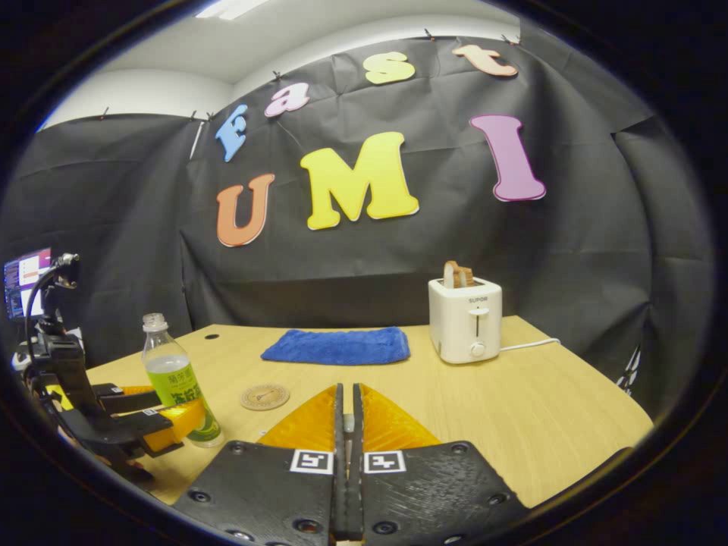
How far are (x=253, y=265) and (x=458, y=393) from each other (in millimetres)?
802

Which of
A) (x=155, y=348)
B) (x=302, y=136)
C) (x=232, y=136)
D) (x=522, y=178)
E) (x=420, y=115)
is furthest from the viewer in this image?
(x=232, y=136)

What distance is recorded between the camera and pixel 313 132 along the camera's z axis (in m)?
0.755

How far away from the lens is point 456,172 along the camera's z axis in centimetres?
58.4

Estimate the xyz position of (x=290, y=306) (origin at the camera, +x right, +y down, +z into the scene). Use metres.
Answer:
(-0.250, 0.131, 0.797)

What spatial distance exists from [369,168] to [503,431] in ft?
2.561

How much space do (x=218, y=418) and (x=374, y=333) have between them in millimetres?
445

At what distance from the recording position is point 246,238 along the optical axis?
0.854 m

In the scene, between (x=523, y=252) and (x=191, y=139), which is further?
(x=191, y=139)

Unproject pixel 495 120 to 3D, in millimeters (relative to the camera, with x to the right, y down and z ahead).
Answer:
(377, -488, 474)

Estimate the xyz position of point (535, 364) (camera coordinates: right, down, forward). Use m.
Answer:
(0.335, 0.195, 0.348)

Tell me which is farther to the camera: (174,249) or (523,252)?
(174,249)

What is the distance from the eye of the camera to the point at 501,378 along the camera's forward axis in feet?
1.114

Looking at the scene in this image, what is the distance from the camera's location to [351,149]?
705 mm

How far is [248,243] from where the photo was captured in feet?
2.790

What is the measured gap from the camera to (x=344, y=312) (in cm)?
74.5

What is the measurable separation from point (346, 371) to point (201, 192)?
116.6 centimetres

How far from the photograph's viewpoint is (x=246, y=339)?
2.211 feet

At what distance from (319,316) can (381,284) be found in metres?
0.240

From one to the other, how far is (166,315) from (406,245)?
1.119 m

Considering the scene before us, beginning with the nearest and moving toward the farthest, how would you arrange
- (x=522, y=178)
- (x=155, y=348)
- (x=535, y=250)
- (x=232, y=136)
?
(x=155, y=348)
(x=522, y=178)
(x=535, y=250)
(x=232, y=136)

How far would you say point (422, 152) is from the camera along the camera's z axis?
24.44 inches

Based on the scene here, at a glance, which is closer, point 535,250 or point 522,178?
point 522,178
